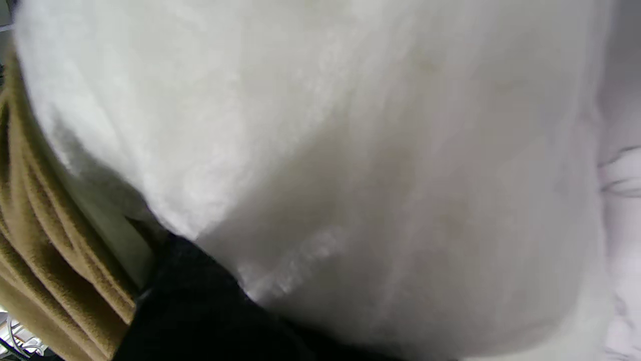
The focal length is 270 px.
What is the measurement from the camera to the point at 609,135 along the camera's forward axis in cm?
8.8

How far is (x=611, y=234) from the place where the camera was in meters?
0.106

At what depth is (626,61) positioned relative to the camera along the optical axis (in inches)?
3.12

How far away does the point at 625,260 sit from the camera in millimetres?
110

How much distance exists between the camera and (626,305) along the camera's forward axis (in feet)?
0.408

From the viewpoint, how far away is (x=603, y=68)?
0.076 metres

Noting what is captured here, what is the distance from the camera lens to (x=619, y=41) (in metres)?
0.076

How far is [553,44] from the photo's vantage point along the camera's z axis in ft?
0.222

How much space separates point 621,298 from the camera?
121mm
